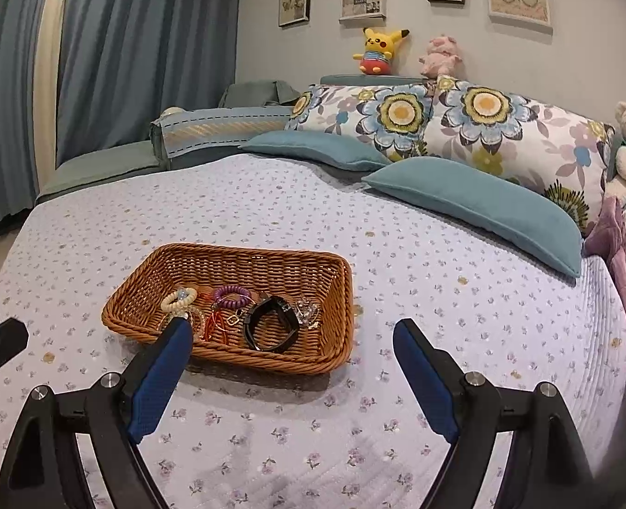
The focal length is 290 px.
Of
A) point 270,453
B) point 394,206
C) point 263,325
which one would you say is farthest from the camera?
point 394,206

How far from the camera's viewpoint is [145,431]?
0.205 feet

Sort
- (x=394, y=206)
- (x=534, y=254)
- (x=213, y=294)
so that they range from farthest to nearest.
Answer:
(x=394, y=206)
(x=534, y=254)
(x=213, y=294)

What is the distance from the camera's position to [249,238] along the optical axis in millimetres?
553

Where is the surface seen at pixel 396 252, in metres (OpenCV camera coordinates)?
(0.163, -0.003, 0.541)

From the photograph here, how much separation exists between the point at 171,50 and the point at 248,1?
79.0 cm

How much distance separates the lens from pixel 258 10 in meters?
1.61

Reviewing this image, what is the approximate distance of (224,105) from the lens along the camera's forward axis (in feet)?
6.78

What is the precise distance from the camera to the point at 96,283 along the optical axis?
0.38 meters

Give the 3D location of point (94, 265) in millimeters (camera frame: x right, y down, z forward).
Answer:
(-413, 25, 423)

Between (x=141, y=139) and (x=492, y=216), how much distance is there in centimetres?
237.6

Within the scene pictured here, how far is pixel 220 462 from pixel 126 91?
8.003ft

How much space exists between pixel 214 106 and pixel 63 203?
1845mm

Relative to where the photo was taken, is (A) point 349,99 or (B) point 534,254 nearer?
(B) point 534,254

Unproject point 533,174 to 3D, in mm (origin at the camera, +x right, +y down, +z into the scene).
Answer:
(615, -211, 587)

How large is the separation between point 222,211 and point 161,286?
327 mm

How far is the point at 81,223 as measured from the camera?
56.0 centimetres

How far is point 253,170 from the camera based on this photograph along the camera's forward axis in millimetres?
895

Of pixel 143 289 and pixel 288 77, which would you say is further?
pixel 288 77

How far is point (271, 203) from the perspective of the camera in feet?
2.46

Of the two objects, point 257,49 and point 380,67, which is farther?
point 257,49

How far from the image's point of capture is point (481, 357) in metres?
0.31

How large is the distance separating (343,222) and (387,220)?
102mm
